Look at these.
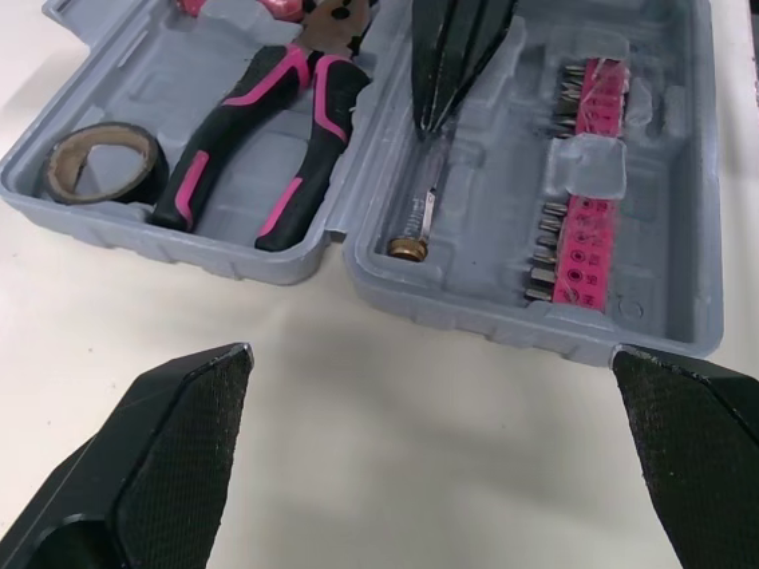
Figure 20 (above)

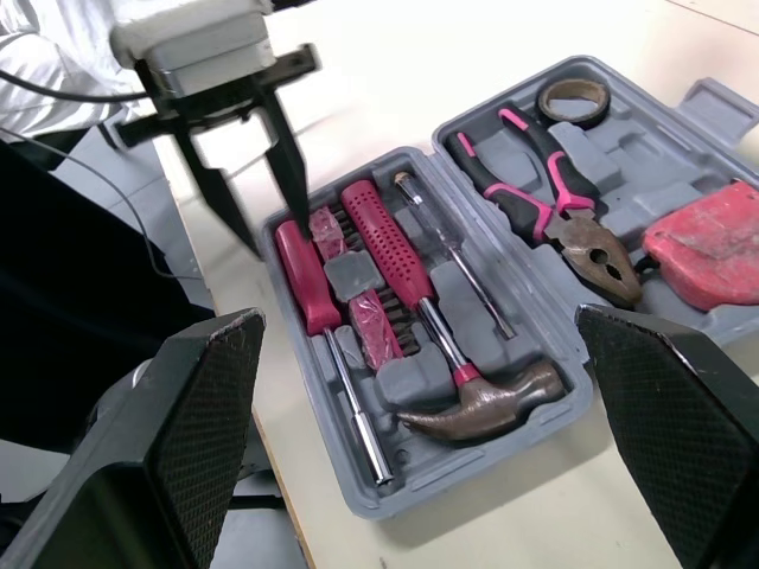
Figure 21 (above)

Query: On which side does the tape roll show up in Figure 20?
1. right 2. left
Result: 2
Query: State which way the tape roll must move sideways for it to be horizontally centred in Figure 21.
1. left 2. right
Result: 1
